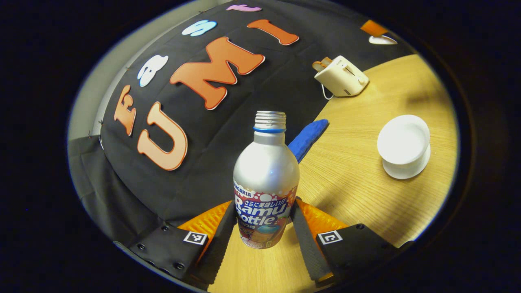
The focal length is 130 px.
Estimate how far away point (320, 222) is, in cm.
8.4
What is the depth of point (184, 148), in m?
0.473
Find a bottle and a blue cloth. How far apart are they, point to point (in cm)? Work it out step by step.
Bottle: at (266, 174), depth ≈ 8.9 cm
Blue cloth: at (301, 145), depth ≈ 42.8 cm
Difference in the image plane ≈ 13.8 cm
Depth difference = 42.8 − 8.9 = 33.9 cm
Straight-line distance = √(difference in the image plane² + depth difference²) = √(13.8² + 33.9²) = 36.6 cm
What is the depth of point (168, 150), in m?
0.458
